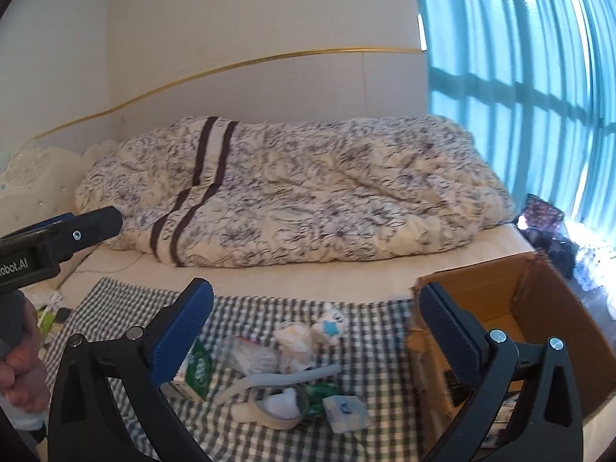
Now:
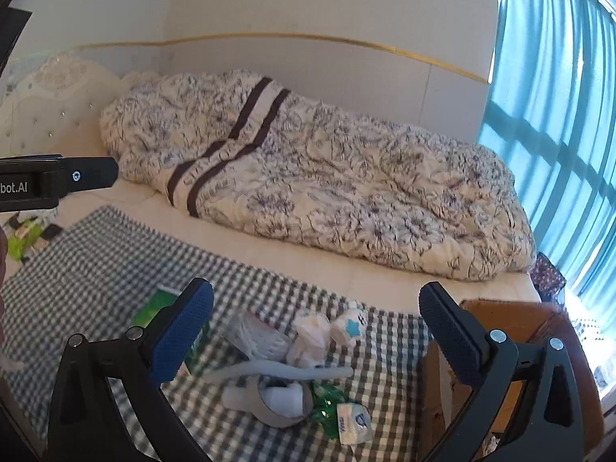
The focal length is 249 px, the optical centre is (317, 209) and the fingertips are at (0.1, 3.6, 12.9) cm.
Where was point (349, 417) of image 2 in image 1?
[336, 408]
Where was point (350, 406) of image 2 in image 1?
[333, 398]
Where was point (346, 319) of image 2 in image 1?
[322, 321]
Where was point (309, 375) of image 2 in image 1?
[298, 378]
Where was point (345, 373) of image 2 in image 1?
[335, 370]
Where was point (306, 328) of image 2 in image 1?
[287, 338]
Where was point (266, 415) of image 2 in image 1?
[270, 420]
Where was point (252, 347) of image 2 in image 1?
[247, 366]
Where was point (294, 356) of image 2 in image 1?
[285, 365]
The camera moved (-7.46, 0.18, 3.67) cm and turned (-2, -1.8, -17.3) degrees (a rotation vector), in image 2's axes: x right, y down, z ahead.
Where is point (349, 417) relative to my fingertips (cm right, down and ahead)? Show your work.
In image 1: (336, 408)
Lens distortion: too large to triangulate
Depth by eye: about 19.1 cm
Right of the camera: about 3.4 cm
Down from the camera: about 21.8 cm
Offset = (right, down, depth) - fingertips = (3.4, 21.8, 19.1) - (0.1, 3.6, 12.9) = (3.3, 18.2, 6.2) cm
Would the fingertips close on that exact spot? no
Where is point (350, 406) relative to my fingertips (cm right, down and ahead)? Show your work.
In image 1: (333, 398)
Lens distortion: too large to triangulate
Depth by eye: about 20.2 cm
Right of the camera: about 3.5 cm
Down from the camera: about 21.0 cm
Offset = (right, down, depth) - fingertips = (3.5, 21.0, 20.2) - (0.1, 3.6, 12.9) = (3.4, 17.4, 7.3) cm
Would the fingertips close on that exact spot? no
